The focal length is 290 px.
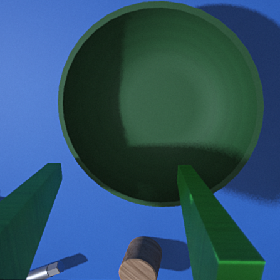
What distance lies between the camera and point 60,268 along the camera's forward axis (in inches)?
8.39

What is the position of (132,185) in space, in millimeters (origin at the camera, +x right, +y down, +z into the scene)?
(-5, 27, 174)

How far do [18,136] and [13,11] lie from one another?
8.3cm

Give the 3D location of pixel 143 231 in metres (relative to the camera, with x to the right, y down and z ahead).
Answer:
(0.003, 0.065, 0.207)

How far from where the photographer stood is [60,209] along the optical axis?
0.218 m

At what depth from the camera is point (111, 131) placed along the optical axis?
184mm

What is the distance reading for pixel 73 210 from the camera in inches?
8.48

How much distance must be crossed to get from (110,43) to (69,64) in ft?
0.086

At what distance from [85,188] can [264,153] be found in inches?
4.79

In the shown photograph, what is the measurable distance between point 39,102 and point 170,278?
15.7cm

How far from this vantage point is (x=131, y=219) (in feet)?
0.680

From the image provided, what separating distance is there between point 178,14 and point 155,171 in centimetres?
9.0

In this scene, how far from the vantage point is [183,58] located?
166mm

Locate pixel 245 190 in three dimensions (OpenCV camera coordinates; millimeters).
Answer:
(67, 32, 184)

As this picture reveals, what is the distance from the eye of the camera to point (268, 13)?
6.10 inches

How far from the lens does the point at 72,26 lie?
0.588 ft

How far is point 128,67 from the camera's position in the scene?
174mm
